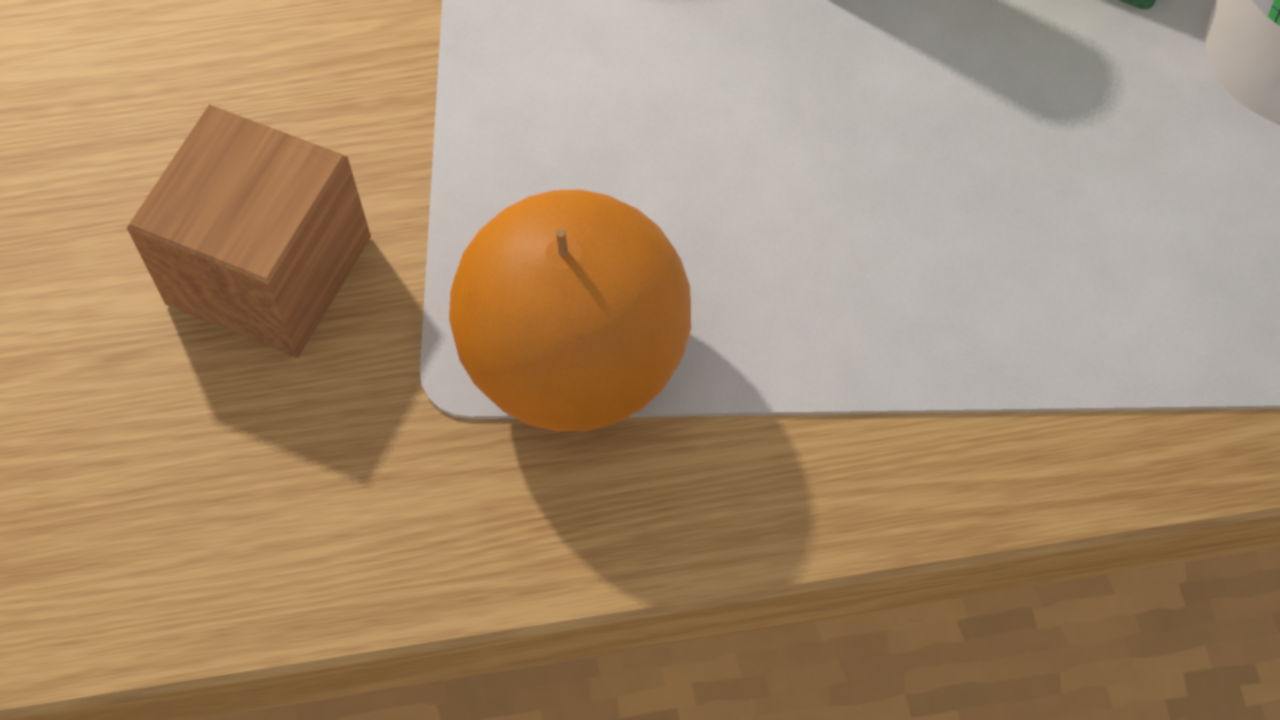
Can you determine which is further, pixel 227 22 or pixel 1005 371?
pixel 227 22

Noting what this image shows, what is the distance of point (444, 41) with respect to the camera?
0.613 metres

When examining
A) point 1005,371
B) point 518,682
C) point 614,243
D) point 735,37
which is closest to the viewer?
point 614,243

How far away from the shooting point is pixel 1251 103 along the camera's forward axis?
58.9 centimetres

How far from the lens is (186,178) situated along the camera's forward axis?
21.26 inches

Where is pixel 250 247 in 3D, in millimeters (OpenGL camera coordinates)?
(-106, 31, -529)

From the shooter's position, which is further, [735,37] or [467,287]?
[735,37]

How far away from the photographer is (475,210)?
0.583 metres

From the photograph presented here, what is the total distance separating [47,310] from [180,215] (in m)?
0.068

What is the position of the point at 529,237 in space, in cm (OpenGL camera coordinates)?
(-2.9, 3.2, -50.8)

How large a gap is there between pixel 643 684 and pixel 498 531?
0.651 m

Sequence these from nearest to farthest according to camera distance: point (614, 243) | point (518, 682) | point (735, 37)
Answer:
1. point (614, 243)
2. point (735, 37)
3. point (518, 682)

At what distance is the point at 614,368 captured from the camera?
0.505 metres

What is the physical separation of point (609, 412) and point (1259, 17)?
0.733ft

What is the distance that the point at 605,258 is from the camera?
0.504m

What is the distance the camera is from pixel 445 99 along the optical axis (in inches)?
23.72

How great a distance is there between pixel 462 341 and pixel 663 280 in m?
0.056

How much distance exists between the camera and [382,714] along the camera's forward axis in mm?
1165

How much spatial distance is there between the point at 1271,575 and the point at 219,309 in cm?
82.4

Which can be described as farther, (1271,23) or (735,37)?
(735,37)

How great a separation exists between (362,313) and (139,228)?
7.1cm

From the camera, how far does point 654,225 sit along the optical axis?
52.4 centimetres

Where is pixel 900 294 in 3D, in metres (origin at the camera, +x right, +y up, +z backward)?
(0.076, 0.019, -0.565)
